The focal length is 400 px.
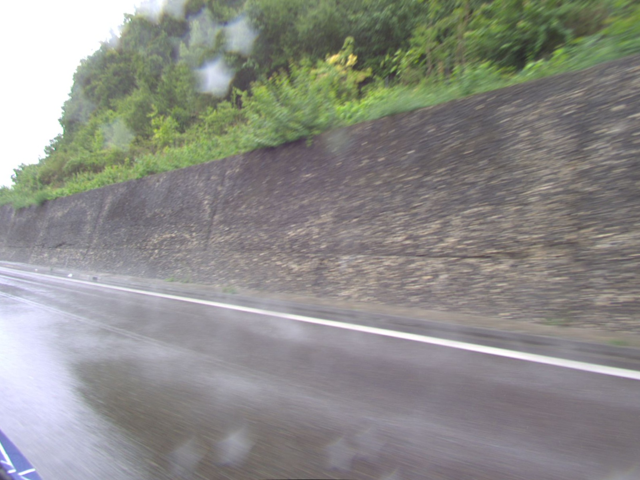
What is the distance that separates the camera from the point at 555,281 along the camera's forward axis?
6172mm

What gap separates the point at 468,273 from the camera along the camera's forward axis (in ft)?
23.3

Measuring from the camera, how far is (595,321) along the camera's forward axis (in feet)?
19.0

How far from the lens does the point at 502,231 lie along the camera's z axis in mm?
6926

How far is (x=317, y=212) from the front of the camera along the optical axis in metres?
9.67

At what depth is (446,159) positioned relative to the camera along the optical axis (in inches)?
309

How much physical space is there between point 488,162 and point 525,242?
1603 mm

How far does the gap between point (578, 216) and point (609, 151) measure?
104cm

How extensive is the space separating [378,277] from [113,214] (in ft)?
47.8

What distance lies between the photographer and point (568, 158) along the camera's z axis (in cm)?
652

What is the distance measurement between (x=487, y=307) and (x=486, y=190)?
6.61ft

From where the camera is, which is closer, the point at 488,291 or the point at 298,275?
the point at 488,291

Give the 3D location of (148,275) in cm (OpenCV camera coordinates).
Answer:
(-623, 124, 1431)

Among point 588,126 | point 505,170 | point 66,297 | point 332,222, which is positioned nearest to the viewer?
point 588,126

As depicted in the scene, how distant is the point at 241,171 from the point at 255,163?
622 mm

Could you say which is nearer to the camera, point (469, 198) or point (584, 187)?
point (584, 187)

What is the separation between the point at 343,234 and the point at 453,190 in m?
2.56

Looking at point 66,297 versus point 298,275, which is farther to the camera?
point 66,297

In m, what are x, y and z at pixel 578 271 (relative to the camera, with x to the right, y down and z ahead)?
(3.84, 0.46, 6.04)

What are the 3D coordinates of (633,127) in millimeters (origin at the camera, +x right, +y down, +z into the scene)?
(4646, -1630, 6023)

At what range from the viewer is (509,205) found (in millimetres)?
6891

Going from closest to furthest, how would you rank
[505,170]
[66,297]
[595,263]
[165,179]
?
[595,263] → [505,170] → [66,297] → [165,179]

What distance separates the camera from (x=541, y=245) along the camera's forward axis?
6.42 m
